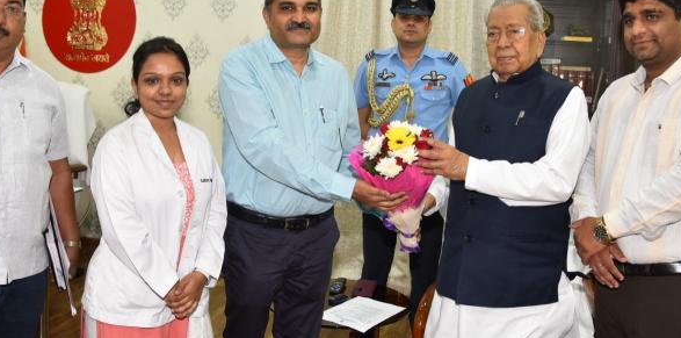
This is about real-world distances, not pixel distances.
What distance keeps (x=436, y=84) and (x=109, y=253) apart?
2.03 m

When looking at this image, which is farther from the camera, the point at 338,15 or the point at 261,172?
the point at 338,15

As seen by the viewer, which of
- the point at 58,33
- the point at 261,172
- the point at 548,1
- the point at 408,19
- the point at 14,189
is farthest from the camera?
the point at 58,33

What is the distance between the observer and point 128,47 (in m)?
5.34

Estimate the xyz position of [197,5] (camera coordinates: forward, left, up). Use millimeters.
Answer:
(5232, 1092, 1252)

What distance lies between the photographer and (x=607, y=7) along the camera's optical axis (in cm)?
452

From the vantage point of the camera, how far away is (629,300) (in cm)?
222

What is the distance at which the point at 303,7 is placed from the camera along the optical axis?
241 centimetres

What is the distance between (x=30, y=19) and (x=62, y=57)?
1.32 feet

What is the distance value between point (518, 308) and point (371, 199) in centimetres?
56

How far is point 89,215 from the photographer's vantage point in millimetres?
5487

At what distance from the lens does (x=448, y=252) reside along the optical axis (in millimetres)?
2216

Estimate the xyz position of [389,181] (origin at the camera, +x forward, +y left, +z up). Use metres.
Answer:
(2.24, -0.16, -0.04)

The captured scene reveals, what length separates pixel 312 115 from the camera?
248 cm

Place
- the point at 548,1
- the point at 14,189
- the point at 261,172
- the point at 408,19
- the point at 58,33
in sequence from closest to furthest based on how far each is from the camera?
the point at 14,189
the point at 261,172
the point at 408,19
the point at 548,1
the point at 58,33

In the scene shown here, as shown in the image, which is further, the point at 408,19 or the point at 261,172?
the point at 408,19

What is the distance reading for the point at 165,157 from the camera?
85.7 inches

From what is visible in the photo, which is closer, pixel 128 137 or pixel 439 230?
pixel 128 137

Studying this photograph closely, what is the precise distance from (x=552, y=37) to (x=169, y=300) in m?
3.36

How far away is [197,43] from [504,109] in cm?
360

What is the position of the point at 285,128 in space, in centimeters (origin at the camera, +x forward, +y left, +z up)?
(242, 19, 14)

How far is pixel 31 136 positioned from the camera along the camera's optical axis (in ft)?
6.71

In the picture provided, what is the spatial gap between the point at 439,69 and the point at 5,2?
2237mm
